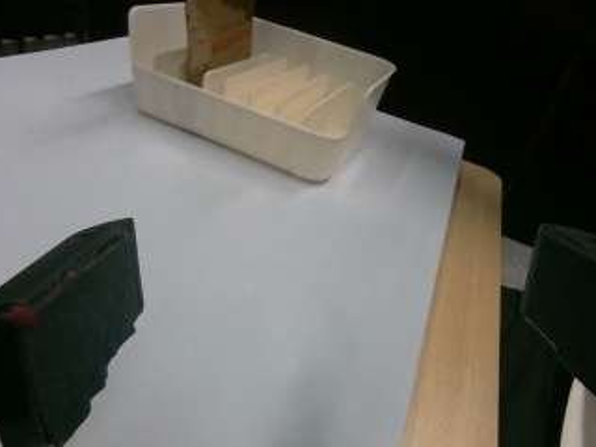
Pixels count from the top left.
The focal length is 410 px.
Operator: Of point (155,405) and the tray near (272,131), which one is farther from the camera?
Robot: tray near (272,131)
Operator: Q: distance between point (561,412) and the tray near (272,131)? Use cm. Digits only.
Robot: 29
Operator: Which is at a greater distance from the camera, point (356,418) or point (561,412)?
Robot: point (561,412)
Operator: I need to know which of point (97,161) and point (583,401) is farther from the camera.
Robot: point (97,161)
Operator: Point (362,250) vs point (295,41), which is nearer the lens?
Robot: point (362,250)
Operator: How far would I have to move to get from point (583,401) to point (155,405) in a straight line? Use cm. Digits only.
Robot: 26
Operator: Say how far point (97,161) is from point (295,41). Use cm. Digits only.
Robot: 24
Operator: what's the real distance point (356,418) to point (362,250)
Use cm. Digits only.
Robot: 13
